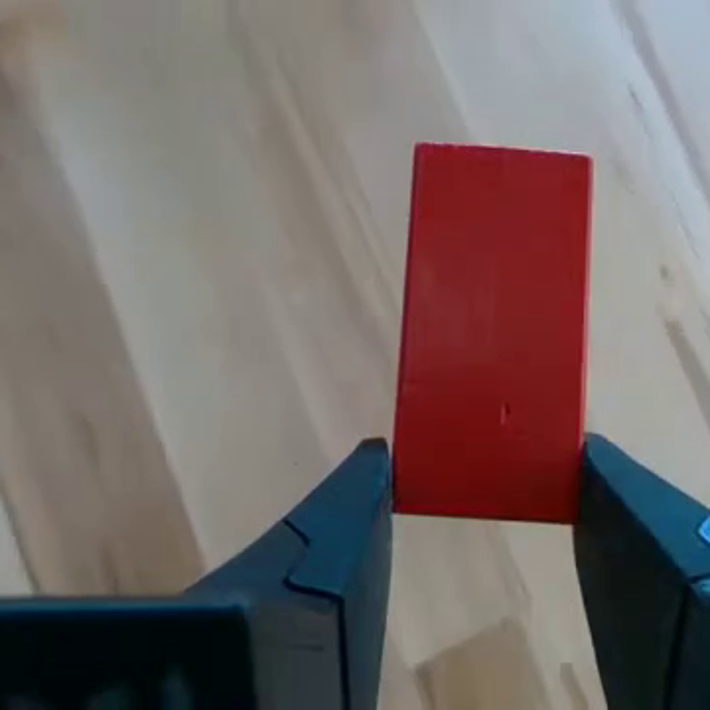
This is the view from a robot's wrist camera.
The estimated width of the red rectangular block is 29 millimeters.
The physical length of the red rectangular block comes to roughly 61 millimeters.
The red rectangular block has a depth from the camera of 103 millimeters.
